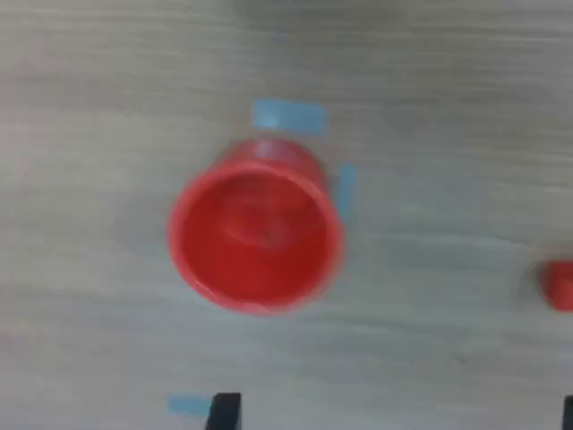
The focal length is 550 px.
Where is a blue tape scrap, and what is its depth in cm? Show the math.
Location: (273, 114)
Edges: (253, 111), (326, 121)
Span in pixels = √((326 - 253)² + (121 - 111)²) = 74 px
Physical span ≈ 4.6 cm
Depth = focal length × physical span / span in pixels = 550 × 4.6 / 74 = 34.2 cm
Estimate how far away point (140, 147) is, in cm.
35.3
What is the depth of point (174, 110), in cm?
34.0
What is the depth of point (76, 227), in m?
0.383
